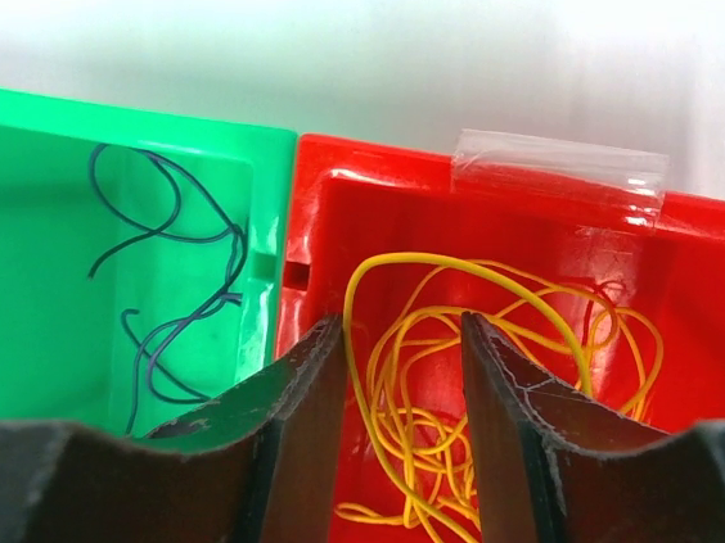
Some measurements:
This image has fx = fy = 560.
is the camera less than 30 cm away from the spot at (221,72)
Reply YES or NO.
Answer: YES
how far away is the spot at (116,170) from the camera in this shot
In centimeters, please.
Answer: 22.3 cm
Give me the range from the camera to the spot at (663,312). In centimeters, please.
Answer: 17.7 cm
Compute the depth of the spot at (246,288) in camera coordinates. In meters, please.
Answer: 0.148 m
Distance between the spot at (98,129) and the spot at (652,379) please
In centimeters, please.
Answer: 18.5 cm
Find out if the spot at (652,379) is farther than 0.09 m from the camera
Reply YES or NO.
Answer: YES
